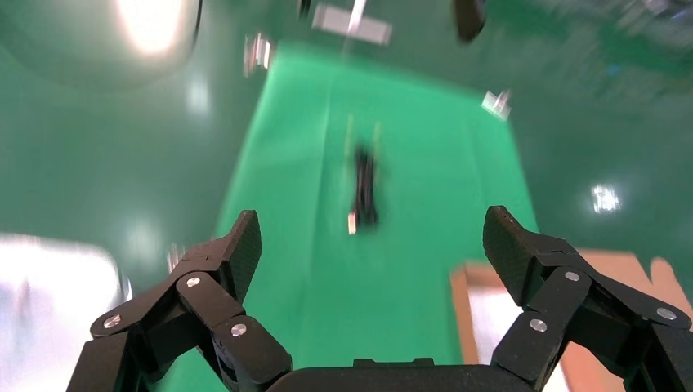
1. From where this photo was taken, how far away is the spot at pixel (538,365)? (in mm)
70 mm from the camera.
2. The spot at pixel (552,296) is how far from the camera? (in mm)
It's roughly 90 mm from the lens.
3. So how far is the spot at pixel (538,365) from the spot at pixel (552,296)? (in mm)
Roughly 26 mm.
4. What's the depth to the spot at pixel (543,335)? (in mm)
I'd estimate 78 mm.
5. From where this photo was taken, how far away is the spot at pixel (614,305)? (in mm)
93 mm.
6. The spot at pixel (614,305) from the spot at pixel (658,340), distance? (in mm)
About 14 mm apart.
